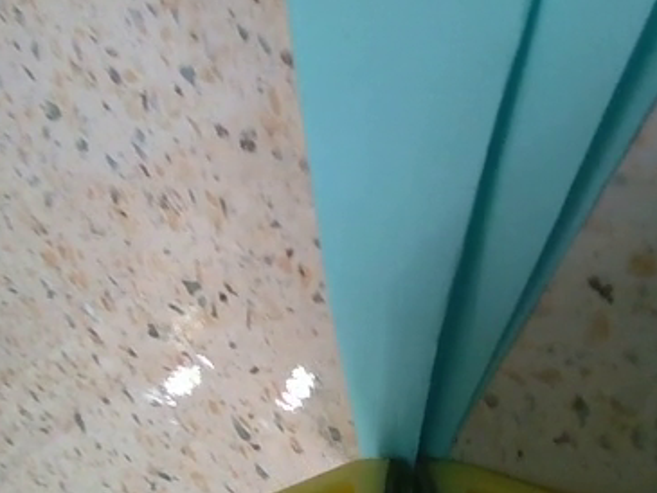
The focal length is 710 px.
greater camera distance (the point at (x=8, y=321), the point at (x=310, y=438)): point at (x=8, y=321)
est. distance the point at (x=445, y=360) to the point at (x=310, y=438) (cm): 3.4
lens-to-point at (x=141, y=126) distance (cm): 10.5
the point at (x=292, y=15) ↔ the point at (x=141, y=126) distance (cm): 3.7
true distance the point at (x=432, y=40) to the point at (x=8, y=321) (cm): 13.3
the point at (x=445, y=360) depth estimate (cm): 8.0
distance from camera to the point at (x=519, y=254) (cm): 6.8
